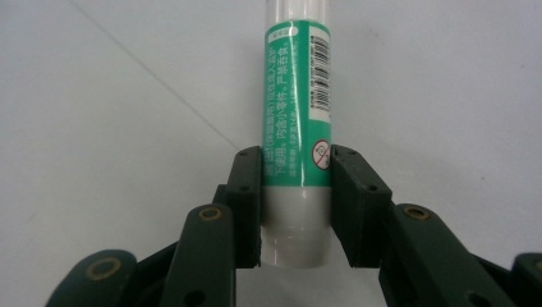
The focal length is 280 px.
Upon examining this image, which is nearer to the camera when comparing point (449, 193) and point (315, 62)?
point (315, 62)

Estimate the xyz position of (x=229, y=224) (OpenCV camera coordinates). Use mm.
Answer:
(-9, 16, 62)

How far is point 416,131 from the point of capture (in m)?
0.126

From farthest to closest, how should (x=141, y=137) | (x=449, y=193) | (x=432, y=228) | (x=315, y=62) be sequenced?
(x=141, y=137) → (x=449, y=193) → (x=315, y=62) → (x=432, y=228)

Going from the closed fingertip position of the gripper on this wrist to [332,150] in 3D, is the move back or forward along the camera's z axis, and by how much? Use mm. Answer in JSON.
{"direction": "back", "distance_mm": 24}

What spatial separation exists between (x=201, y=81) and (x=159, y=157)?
0.151 feet

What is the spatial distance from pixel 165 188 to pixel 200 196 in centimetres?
1.9

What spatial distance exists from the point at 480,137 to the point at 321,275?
0.306 feet

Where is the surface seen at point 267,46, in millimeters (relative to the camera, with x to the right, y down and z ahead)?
(-1, -35, 90)

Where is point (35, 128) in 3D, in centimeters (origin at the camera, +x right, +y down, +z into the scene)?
(-13.6, -1.5, 16.0)

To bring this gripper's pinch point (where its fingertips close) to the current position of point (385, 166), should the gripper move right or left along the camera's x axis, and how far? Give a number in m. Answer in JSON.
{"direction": "right", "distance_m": 0.044}

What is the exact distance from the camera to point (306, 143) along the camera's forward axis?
80mm

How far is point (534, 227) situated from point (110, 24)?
234 mm

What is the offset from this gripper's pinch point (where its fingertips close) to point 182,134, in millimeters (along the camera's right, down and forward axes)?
(-55, -18, 32)

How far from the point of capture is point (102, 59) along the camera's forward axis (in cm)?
16.0

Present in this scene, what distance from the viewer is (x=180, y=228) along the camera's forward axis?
137 mm

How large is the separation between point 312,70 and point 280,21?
1.9 centimetres

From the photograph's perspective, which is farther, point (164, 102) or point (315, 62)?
point (164, 102)

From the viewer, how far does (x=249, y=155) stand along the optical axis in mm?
87

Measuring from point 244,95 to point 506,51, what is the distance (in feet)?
0.403

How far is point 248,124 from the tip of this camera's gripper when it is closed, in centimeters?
4.1

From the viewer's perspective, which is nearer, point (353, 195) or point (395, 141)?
point (353, 195)

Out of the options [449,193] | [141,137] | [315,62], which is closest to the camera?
[315,62]

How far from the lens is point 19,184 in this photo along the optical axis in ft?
0.510

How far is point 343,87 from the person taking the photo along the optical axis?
13.5 centimetres

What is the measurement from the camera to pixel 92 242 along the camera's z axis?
0.143m

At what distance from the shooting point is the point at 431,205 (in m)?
0.121
